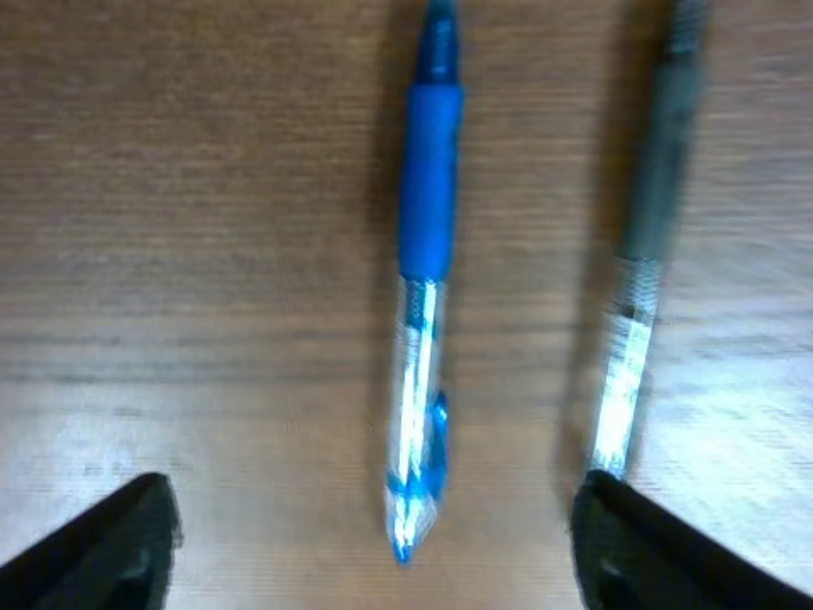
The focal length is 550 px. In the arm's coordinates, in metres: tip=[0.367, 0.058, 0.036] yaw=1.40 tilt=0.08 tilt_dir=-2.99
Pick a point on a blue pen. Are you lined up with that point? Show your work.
Blue pen: pixel (429, 170)
Spot straight below the gripper: (386, 367)
Error right in the image ~ 0.008 m
Error up in the image ~ 0.051 m
Image right, in the arm's axes = (cos(yaw), sin(yaw)) = (cos(1.40), sin(1.40)) = (0.170, 0.985)
Image up, in the arm's axes = (-sin(yaw), cos(yaw)) = (-0.985, 0.170)
Move = error right * image right + error up * image up = 0.008 * (0.170, 0.985) + 0.051 * (-0.985, 0.170) = (-0.049, 0.017) m
Goal = tip + move = (0.367, 0.058) + (-0.049, 0.017) = (0.318, 0.075) m
Length of the move = sqrt((-0.049)**2 + 0.017**2) = 0.052 m
Lined up (within 0.02 m)? 0.052 >= 0.02, so no
